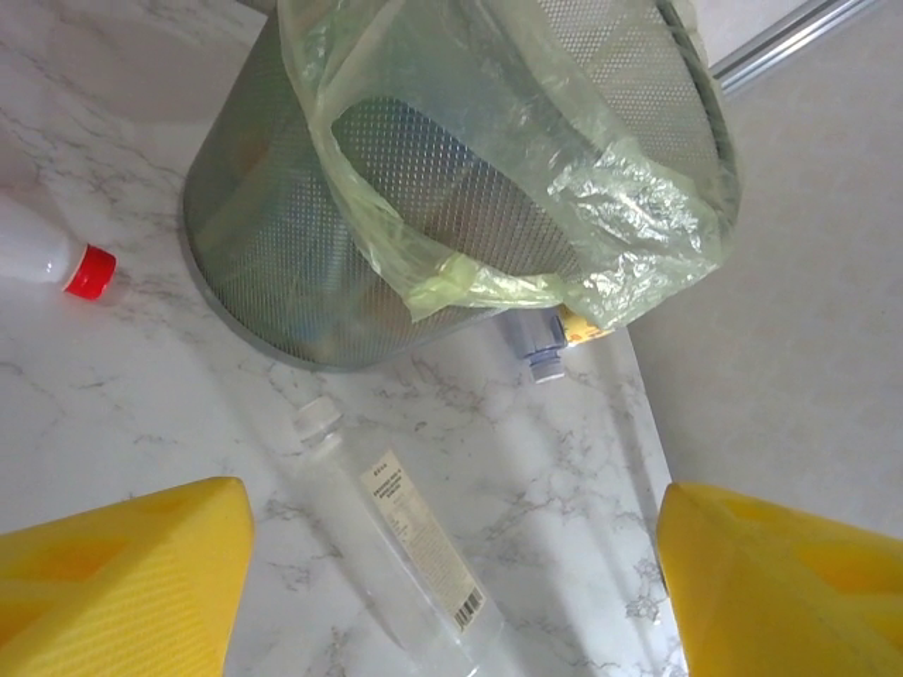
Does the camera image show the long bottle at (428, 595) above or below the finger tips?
Below
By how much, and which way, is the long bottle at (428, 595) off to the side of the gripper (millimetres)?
Left 17 mm
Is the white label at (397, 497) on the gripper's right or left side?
Left
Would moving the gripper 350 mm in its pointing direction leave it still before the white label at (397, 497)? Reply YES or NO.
NO
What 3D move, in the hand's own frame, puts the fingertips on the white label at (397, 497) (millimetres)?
Left 38 mm, down 194 mm and forward 190 mm
